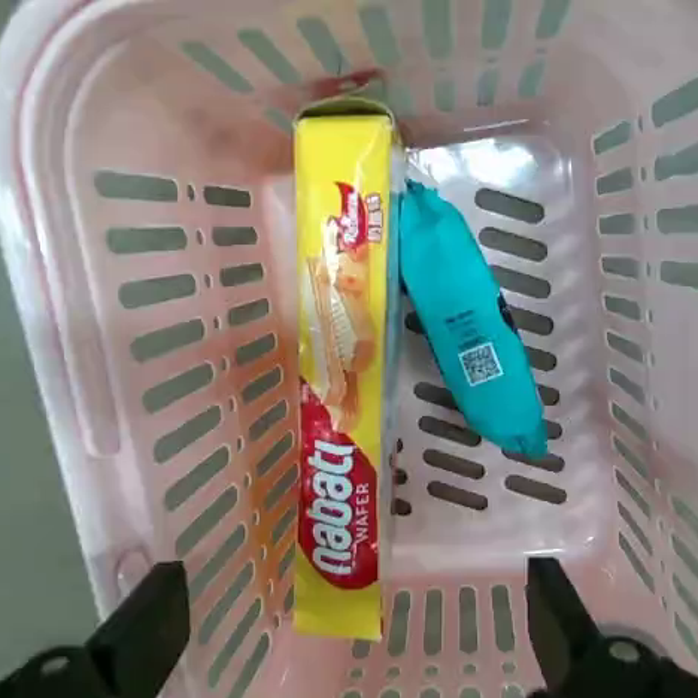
[request] If the long yellow packet at (340, 478) tows the small teal packet at (463, 340) behind it, which way is the pair heading in the image, right or left?
a. left b. right
[reply] a
[request] Which direction word would mislead someone about where the long yellow packet at (340, 478) is relative to the small teal packet at (463, 340), right or left?
a. left b. right
[reply] b
[request] Cropping away the lower part of the picture bit by bit, which of the long yellow packet at (340, 478) or the small teal packet at (463, 340) is the last to remain?
a. the long yellow packet b. the small teal packet
[reply] b
